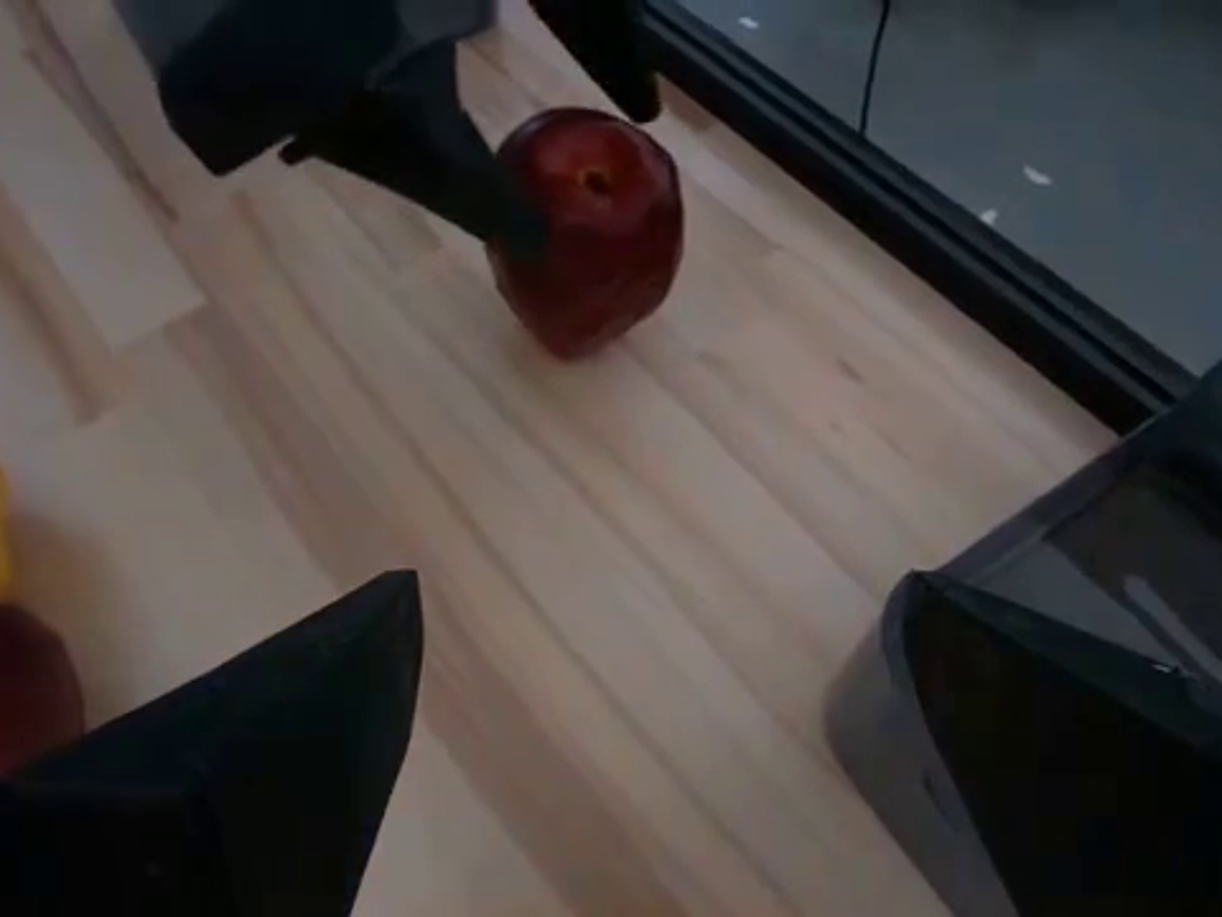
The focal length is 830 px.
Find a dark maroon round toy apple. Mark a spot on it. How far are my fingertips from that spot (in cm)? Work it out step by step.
Where the fingertips would meet: at (675, 604), depth ≈ 10.9 cm
Dark maroon round toy apple: at (596, 174), depth ≈ 27.0 cm
Ahead = object depth - fingertip depth = 27.0 - 10.9 = 16.1 cm
Right of the fingertips ≈ -1.0 cm
Down from the fingertips ≈ -11.3 cm
Distance = √(ahead² + right² + down²) = √(16.1² + (-1.0)² + (-11.3)²) = 19.7 cm
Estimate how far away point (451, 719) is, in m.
0.260
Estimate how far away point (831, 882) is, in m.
0.242
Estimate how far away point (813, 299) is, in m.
0.355
